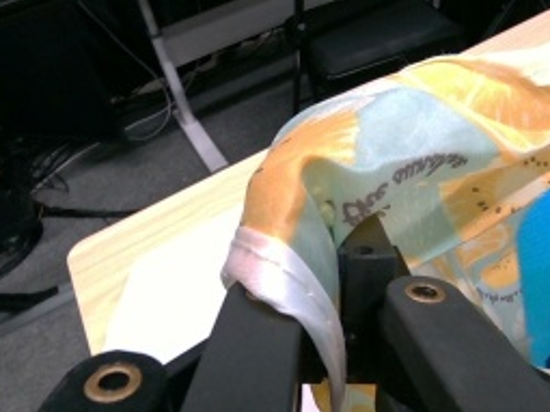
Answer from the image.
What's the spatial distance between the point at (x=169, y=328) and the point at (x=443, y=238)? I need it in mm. about 339 millimeters
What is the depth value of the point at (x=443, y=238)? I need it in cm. about 11.6 centimeters
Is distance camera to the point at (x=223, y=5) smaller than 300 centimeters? yes
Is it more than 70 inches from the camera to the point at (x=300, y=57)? no
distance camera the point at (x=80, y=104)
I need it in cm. about 170.1 centimeters
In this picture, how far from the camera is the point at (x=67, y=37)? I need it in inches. about 59.9 inches
